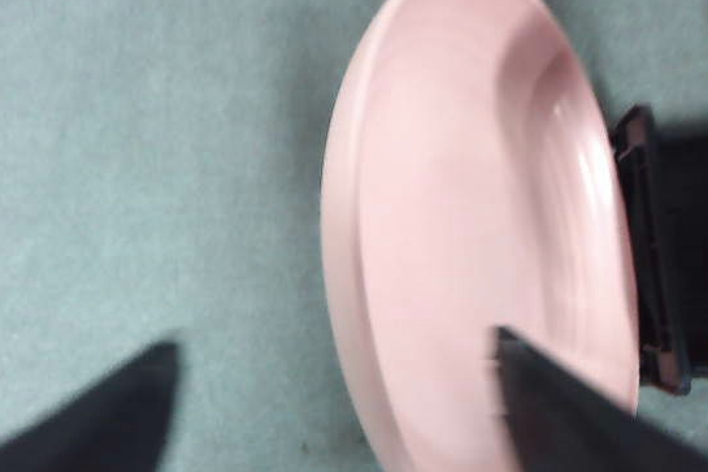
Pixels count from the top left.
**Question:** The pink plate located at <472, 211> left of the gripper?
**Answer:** Nope.

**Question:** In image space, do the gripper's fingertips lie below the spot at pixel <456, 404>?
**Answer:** Nope.

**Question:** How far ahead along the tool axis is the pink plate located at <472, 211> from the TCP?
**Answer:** About 11.9 centimetres.

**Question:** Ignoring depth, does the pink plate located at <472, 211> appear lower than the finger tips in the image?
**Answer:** Nope.

